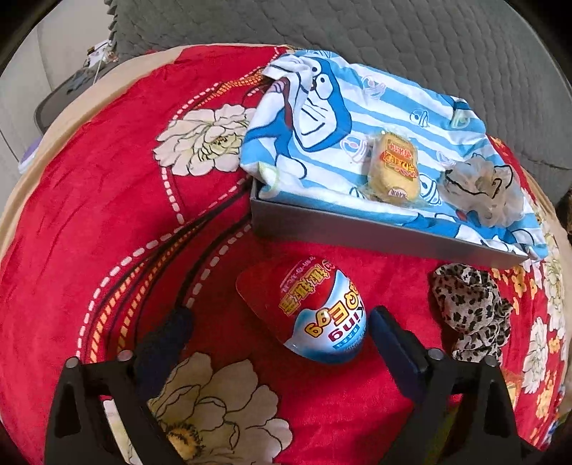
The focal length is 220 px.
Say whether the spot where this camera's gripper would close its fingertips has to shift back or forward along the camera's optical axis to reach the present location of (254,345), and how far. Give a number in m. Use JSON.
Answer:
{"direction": "back", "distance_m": 0.019}

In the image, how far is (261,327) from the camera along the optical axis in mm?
116

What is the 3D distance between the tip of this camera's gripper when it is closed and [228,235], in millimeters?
52

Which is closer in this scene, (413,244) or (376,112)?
(413,244)

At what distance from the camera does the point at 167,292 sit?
108 millimetres

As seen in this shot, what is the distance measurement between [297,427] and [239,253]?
11.1cm

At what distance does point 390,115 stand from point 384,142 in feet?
0.404

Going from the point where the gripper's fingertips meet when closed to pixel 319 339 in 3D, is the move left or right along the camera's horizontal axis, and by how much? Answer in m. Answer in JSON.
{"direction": "right", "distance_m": 0.017}

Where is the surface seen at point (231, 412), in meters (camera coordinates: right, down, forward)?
(-0.028, 0.091, 0.093)

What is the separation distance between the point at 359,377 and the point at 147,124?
0.860 ft

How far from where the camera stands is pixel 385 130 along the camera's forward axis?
0.213 metres

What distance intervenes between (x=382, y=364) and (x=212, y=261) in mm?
122

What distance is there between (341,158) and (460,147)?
23.1 centimetres

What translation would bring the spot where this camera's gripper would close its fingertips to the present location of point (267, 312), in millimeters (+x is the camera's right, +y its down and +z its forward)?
(-7, -2, -27)

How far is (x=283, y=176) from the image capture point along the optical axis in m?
0.105

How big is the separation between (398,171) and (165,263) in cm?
17.2

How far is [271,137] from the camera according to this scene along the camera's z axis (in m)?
0.131

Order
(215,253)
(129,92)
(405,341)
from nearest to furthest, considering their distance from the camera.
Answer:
(405,341), (215,253), (129,92)

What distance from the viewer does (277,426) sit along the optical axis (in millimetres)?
93

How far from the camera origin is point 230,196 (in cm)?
14.2

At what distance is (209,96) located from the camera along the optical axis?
0.179 meters

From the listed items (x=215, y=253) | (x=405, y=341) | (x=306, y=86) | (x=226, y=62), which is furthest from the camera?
(x=226, y=62)

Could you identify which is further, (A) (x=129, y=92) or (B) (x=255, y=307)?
(A) (x=129, y=92)

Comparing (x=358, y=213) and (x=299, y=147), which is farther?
(x=299, y=147)

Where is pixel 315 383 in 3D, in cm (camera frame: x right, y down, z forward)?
(1.9, 7.9, 10.8)

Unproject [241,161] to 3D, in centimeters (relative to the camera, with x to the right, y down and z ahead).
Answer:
(-2.2, -4.5, 11.1)

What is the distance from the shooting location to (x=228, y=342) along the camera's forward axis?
109mm
